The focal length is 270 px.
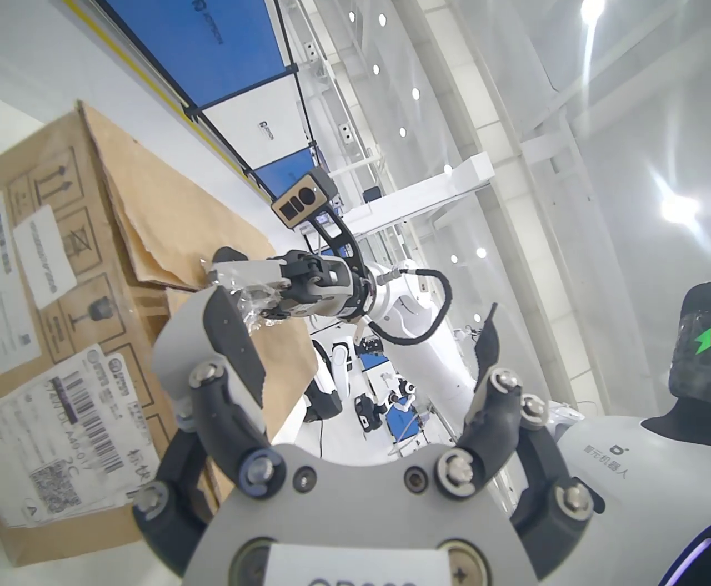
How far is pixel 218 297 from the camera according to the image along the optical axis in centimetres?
9.8

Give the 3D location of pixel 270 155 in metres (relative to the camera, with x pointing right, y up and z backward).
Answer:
(-1.251, 1.861, -3.522)

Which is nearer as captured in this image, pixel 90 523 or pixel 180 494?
pixel 180 494

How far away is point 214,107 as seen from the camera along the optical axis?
2.455m

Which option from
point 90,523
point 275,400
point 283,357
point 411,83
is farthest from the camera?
point 411,83

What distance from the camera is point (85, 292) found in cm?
12.7

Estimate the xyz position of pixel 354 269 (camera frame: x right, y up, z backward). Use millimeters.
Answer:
(-9, 26, -299)

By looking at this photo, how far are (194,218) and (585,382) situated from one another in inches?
323.96

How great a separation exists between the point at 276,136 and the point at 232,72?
3.386ft

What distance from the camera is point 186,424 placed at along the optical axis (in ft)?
0.252

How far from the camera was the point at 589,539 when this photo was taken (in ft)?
1.021

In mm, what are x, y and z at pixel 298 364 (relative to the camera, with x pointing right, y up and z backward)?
(-81, -90, -334)

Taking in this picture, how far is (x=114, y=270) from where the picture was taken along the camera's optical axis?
0.128m

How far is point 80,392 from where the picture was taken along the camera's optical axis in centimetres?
12.7

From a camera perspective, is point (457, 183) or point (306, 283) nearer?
point (306, 283)

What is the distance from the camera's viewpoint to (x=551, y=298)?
5.975 metres

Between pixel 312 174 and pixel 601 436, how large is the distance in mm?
588

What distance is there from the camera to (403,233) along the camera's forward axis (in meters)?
8.061

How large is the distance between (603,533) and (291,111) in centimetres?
372.1

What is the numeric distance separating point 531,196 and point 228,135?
241.63 inches

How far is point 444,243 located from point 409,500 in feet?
26.591

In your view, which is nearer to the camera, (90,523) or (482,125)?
(90,523)

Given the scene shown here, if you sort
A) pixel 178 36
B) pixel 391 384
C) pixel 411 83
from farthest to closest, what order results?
pixel 411 83 > pixel 391 384 > pixel 178 36
